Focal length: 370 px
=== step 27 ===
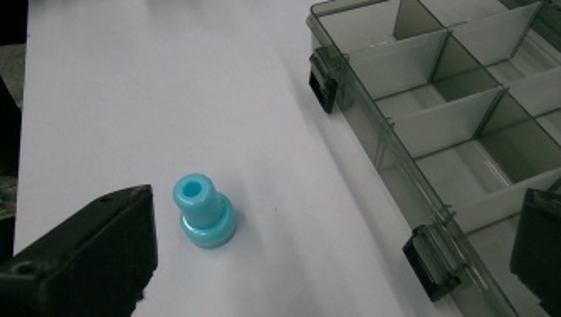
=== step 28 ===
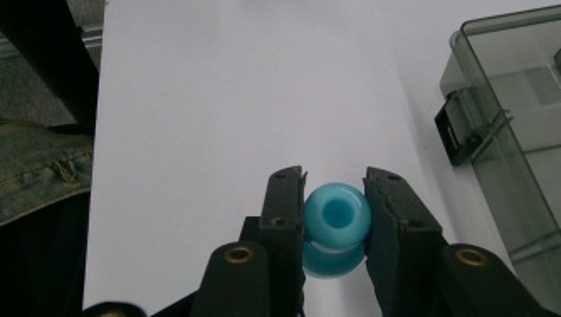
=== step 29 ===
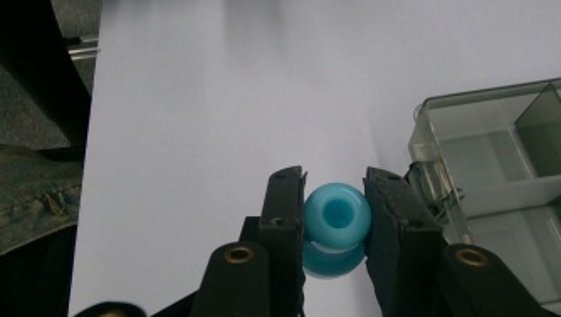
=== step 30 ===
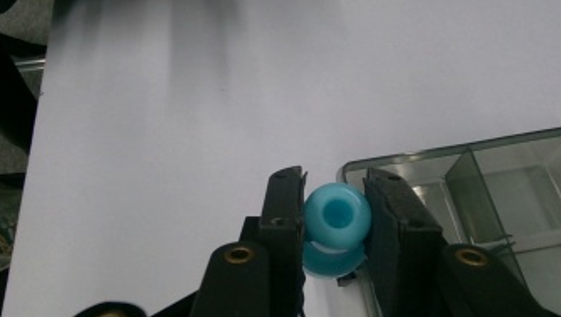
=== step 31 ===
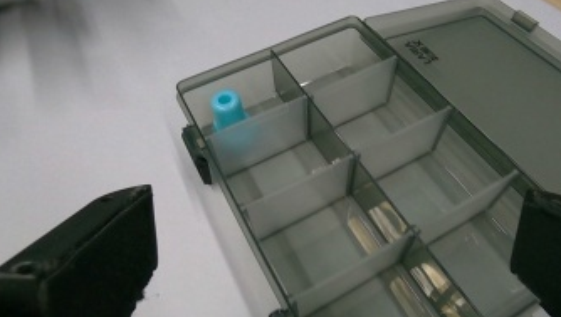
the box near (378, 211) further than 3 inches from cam yep
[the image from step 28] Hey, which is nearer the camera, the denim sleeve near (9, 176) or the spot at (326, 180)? spot at (326, 180)
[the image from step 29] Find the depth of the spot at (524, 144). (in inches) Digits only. 7.7
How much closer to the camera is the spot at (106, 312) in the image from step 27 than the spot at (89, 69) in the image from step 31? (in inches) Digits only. 9.3
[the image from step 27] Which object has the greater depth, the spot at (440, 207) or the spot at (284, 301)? spot at (284, 301)
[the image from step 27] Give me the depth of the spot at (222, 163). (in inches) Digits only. 8.3
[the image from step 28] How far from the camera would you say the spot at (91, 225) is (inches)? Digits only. 7.3
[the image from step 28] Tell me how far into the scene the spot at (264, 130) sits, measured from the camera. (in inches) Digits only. 7.8
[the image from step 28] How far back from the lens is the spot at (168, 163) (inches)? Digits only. 7.7
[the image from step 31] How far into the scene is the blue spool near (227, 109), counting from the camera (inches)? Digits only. 8.4
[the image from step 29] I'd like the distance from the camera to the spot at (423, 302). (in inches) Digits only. 2.7
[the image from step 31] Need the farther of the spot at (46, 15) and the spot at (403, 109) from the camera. spot at (46, 15)
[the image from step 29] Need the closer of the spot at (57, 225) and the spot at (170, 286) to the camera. spot at (170, 286)
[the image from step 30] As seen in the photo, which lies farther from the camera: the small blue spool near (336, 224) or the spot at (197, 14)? spot at (197, 14)
